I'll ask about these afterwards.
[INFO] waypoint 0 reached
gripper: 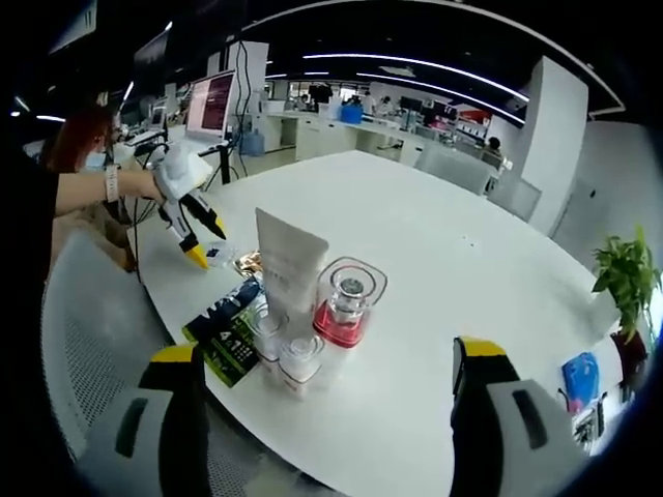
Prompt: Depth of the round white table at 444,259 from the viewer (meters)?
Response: 0.433 meters

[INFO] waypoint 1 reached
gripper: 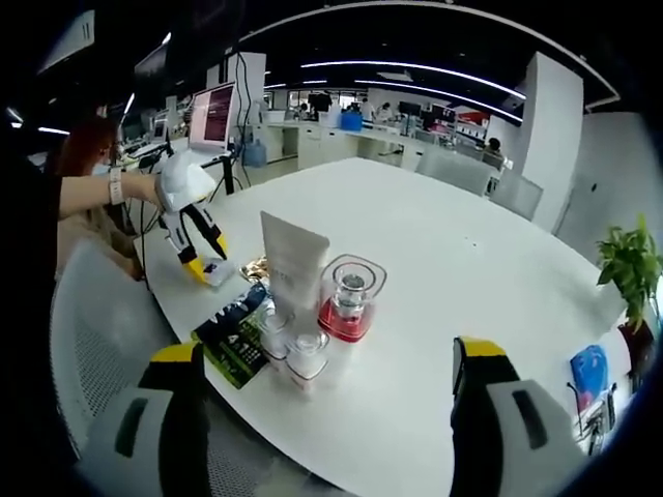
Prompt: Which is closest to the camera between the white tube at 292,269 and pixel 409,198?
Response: the white tube at 292,269

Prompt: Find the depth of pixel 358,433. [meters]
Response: 0.168 meters

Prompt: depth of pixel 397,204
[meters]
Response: 0.652 meters

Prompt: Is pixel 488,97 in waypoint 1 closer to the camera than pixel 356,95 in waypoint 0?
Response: yep

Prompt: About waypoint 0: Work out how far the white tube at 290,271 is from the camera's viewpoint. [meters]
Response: 0.144 meters

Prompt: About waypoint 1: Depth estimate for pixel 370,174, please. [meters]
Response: 0.909 meters

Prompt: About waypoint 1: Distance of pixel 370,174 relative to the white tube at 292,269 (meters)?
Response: 0.852 meters

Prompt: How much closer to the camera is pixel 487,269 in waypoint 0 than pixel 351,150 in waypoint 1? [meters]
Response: 2.302 meters

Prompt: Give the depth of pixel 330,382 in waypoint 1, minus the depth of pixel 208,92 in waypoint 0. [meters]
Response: -0.301 meters

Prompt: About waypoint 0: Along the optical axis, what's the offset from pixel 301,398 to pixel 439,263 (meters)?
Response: 0.219 meters

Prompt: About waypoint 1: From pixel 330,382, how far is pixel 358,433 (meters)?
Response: 0.072 meters

